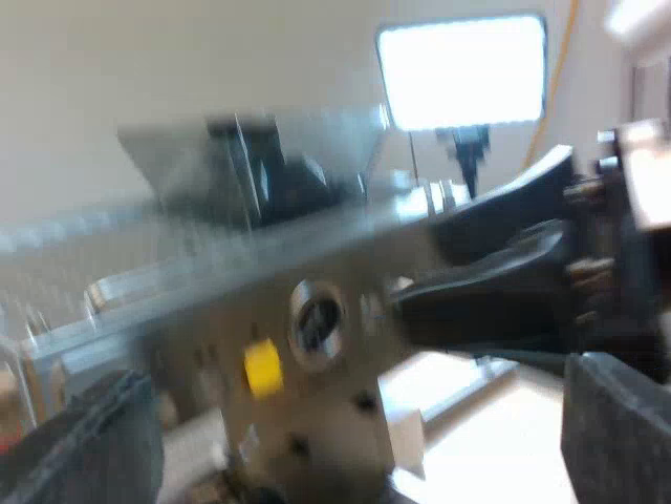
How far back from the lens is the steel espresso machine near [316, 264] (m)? About 0.360 m.
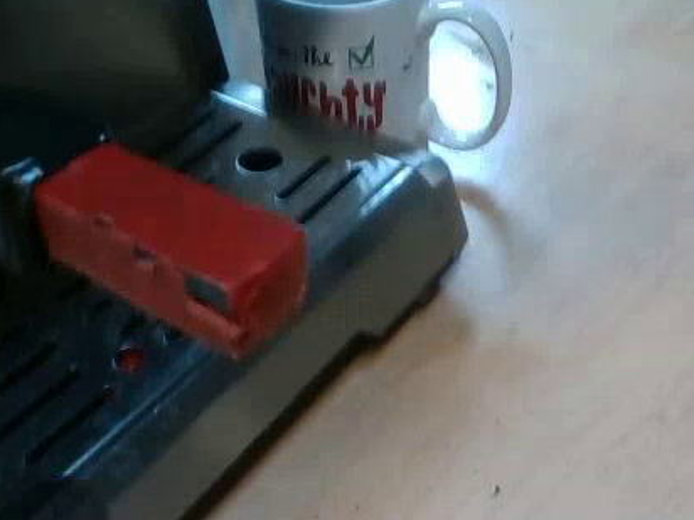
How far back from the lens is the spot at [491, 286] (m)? About 0.447 m.
